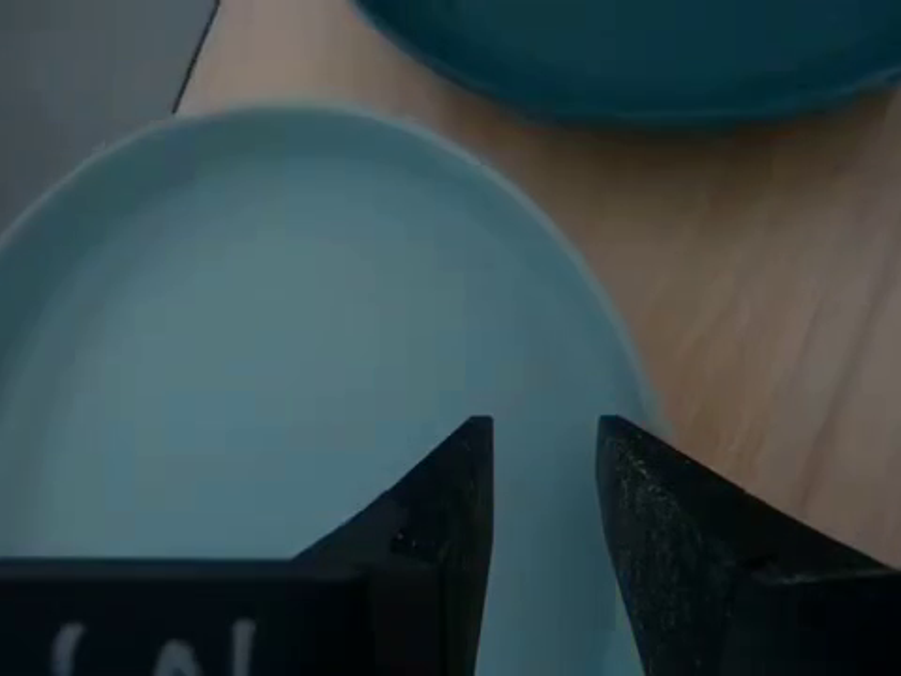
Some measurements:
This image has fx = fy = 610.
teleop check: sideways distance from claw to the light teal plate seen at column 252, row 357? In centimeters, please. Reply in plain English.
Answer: Approximately 8.1cm left.
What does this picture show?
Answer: It shows a gripper's dark fingers over an empty pale blue-green plate, with a darker teal dish nearby on a wood-look surface.
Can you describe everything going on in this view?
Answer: A pale blue-green plate with a raised rim sits empty beneath two dark gripper fingers. Part of a darker teal plate or dish shows at the top right, on a light wood-look surface. A grey area fills the top left corner, and some pale markings are visible on the dark part at the bottom left.
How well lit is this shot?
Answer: Dimly lit, rather dark
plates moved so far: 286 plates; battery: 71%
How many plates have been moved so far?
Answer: 286 plates
